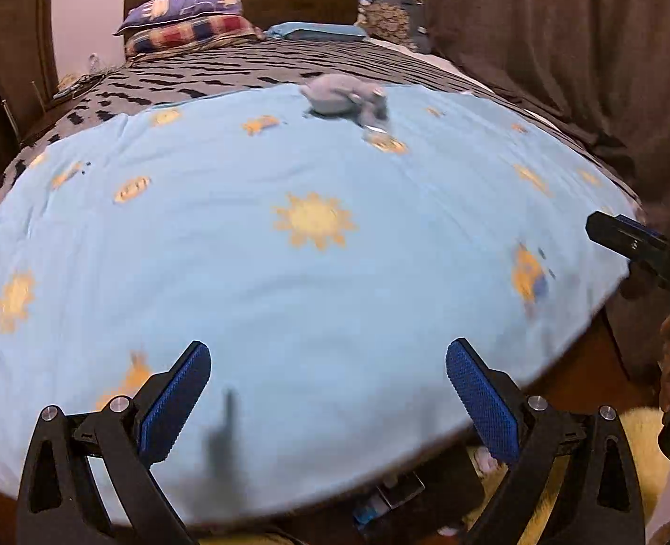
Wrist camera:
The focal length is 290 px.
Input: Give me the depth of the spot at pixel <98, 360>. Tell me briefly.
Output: That's 12.8 cm.
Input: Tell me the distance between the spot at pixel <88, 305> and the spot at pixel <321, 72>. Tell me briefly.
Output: 62.4 cm
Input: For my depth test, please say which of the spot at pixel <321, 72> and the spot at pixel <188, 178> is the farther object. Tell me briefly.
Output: The spot at pixel <321, 72>.
